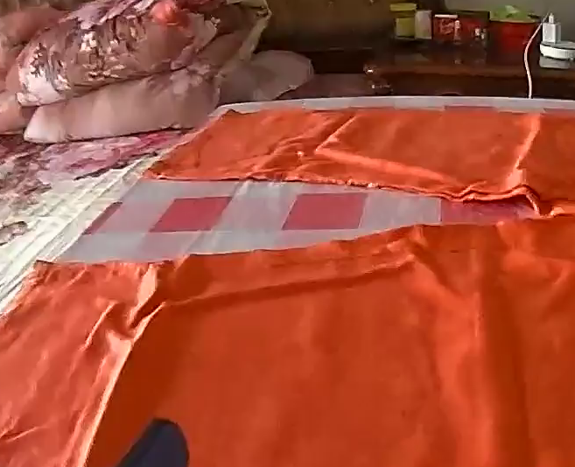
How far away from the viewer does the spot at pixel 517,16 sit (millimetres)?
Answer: 1363 millimetres
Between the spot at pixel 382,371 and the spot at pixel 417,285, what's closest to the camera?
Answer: the spot at pixel 382,371
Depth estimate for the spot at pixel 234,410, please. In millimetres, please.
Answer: 262 millimetres
